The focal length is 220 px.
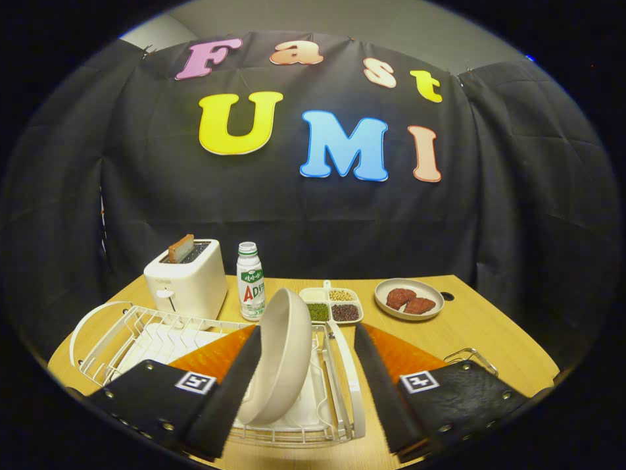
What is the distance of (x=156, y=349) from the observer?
0.850 feet

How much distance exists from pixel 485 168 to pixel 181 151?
1.358 m

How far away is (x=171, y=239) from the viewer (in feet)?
2.270

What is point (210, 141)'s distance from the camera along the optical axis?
640 mm

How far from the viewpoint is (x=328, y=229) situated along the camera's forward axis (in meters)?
0.793

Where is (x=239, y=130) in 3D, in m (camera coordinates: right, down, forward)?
(-0.260, -0.428, 0.651)

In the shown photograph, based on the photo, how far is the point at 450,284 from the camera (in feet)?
2.168

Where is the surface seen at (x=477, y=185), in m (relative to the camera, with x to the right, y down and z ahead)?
(0.831, -0.295, 0.828)

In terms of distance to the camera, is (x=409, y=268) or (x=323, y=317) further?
(x=409, y=268)

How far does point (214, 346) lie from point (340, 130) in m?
0.814

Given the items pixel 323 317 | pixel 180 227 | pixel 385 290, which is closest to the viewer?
pixel 323 317

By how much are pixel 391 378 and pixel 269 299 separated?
0.508 meters

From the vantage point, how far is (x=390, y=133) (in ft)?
2.416

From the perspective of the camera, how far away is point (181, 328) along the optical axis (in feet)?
1.086

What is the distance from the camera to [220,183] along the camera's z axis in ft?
2.252

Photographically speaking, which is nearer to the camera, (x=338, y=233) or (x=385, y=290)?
(x=385, y=290)

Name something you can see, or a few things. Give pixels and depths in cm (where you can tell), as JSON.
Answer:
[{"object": "boxy white toaster", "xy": [187, 278], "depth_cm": 32.1}, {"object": "pale grey wall", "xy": [345, 18]}, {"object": "white wire dish rack", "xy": [161, 330]}, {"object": "bottle", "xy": [250, 281], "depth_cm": 39.1}, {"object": "wooden table", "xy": [477, 328], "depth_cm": 39.4}]

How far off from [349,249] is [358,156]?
16.07 inches
